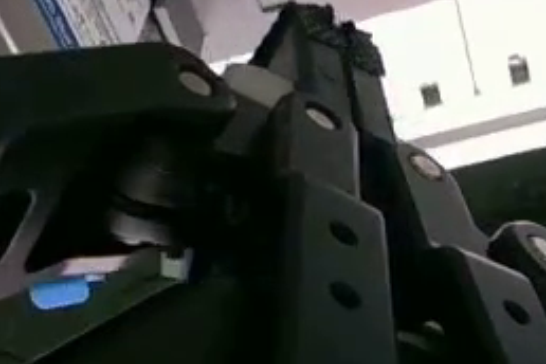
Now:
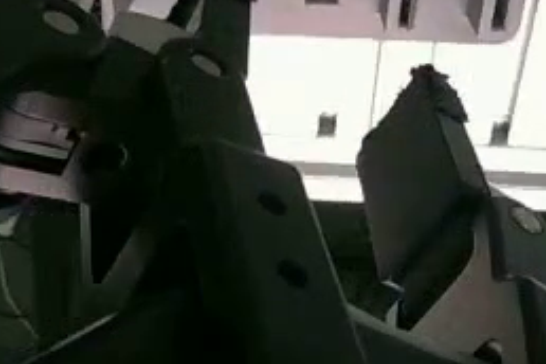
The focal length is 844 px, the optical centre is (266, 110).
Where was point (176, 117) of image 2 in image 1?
moved
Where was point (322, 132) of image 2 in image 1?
[429, 102]
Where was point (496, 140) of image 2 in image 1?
out of view
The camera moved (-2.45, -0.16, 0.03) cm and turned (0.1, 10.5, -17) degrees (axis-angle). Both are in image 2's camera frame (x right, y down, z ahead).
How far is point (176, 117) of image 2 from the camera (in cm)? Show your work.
In image 1: it moved, so can't triangulate
Depth by eye ≈ 10.1 cm
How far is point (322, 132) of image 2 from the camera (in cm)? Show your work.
In image 1: (429, 102)
Lens distortion: small
Corrected for the turn = (429, 102) rotated by (-0.1, -10.5, 17) degrees = (270, 128)
Disparity in x = 270 - 322 = -52 px
Pixels from centre = 270 - 266 = 4 px
Depth = (focal length · move right - pixels from centre · move ahead) / disparity = (844 · (-2.45) - 4 · 0.03) / (-52) = (-2067.8 - 0.12) / (-52) = -2067.92 / (-52) = 39.8 cm
